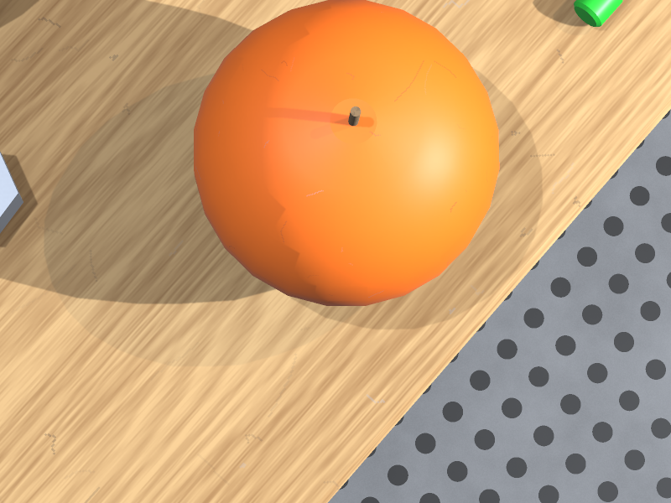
Operator: How much distance separates the camera from the spot at pixel (468, 35)?
A) 160.7 centimetres B) 270.7 centimetres C) 56.6 centimetres D) 95.4 centimetres
Robot: C) 56.6 centimetres
Operator: Find the distance between the spot at pixel (281, 132) and the camera.
A) 91.3 centimetres B) 48.7 centimetres
Robot: B) 48.7 centimetres
Operator: depth check: the spot at pixel (448, 141) vs the spot at pixel (639, 342), which is farther
A) the spot at pixel (639, 342) B) the spot at pixel (448, 141)
Robot: A) the spot at pixel (639, 342)
Operator: Next, the distance between the spot at pixel (380, 91) and the spot at pixel (468, 35).
A) 5.3 centimetres B) 13.9 centimetres C) 8.5 centimetres D) 3.2 centimetres
Robot: C) 8.5 centimetres
Operator: How far back from the lens is the spot at pixel (322, 264)?
A) 49.5 centimetres B) 86.8 centimetres C) 152.3 centimetres
Robot: A) 49.5 centimetres
Operator: What's the camera depth reading for the spot at pixel (491, 196)?
A) 51.4 centimetres B) 28.7 centimetres
Robot: A) 51.4 centimetres
